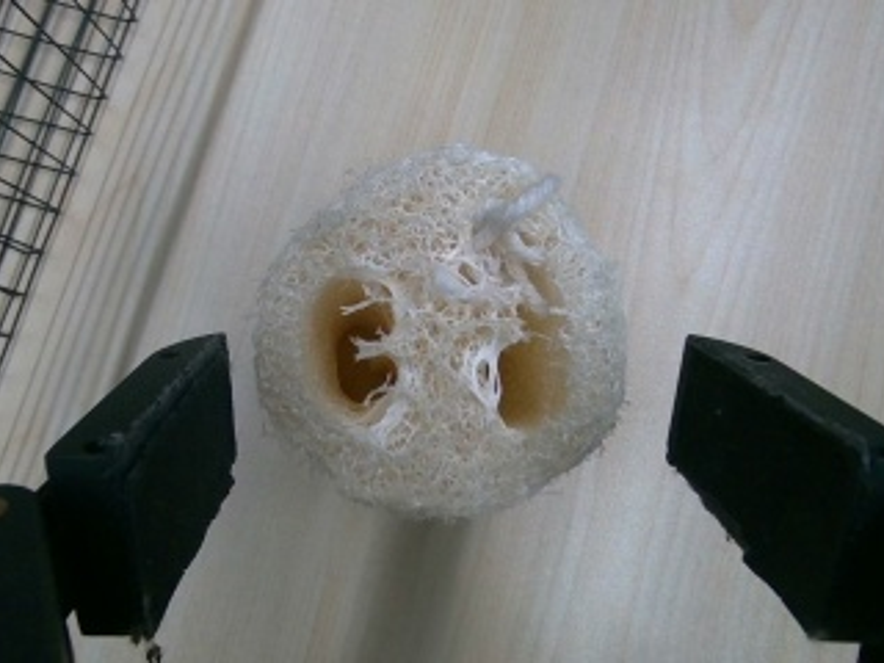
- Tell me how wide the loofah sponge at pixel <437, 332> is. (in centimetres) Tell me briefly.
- The loofah sponge at pixel <437, 332> is approximately 5.8 centimetres in width.
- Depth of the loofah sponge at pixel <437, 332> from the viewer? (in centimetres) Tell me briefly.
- The loofah sponge at pixel <437, 332> is at a depth of 9.5 centimetres.
